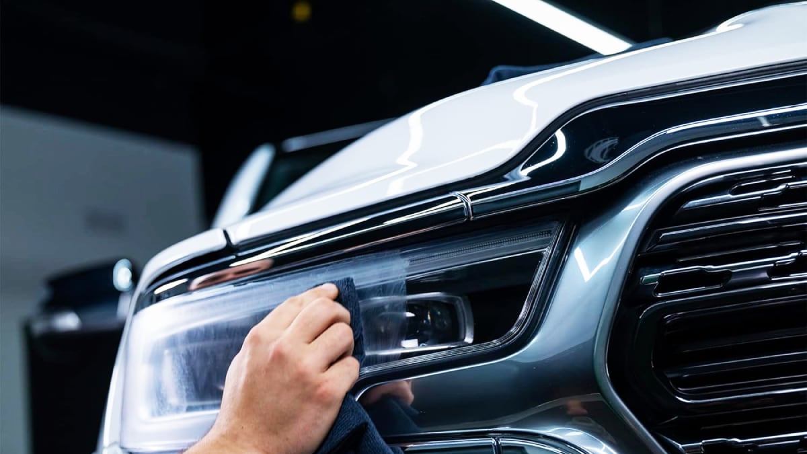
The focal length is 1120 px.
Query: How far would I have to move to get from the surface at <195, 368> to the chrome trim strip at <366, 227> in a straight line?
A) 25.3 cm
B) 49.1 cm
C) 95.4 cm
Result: A) 25.3 cm
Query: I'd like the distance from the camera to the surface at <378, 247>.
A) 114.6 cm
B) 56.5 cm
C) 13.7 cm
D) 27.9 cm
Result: A) 114.6 cm
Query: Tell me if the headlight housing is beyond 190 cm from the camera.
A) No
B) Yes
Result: A) No
